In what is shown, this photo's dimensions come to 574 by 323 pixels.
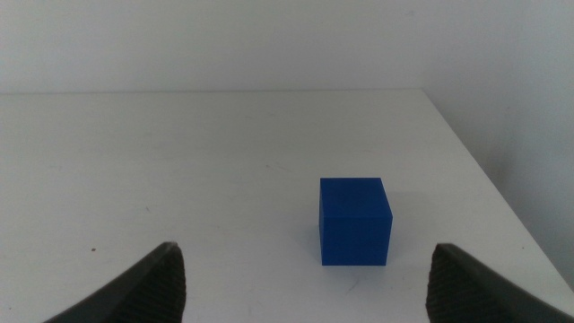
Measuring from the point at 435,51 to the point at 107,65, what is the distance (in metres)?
0.498

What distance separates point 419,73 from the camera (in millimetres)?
624

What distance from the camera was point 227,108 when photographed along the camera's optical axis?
0.591 metres

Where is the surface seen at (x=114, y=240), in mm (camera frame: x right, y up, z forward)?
(-144, -67, 351)

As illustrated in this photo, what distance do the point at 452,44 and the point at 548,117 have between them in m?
0.167

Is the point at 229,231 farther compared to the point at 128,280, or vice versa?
the point at 229,231

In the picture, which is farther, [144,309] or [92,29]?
[92,29]

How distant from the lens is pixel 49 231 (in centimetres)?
36.2

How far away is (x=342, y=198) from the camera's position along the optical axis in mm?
311

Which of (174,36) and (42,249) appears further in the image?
(174,36)

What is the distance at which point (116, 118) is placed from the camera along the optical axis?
22.16 inches

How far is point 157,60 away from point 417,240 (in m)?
0.466

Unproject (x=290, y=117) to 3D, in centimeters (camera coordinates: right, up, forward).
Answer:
(1.3, 6.3, 55.7)

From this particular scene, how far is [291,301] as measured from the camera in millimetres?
294

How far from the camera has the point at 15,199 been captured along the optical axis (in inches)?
15.92

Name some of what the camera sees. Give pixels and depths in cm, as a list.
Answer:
- blue cube (356, 221): 29.5 cm

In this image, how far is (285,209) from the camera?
1.260ft

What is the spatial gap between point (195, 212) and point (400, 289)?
0.193 meters
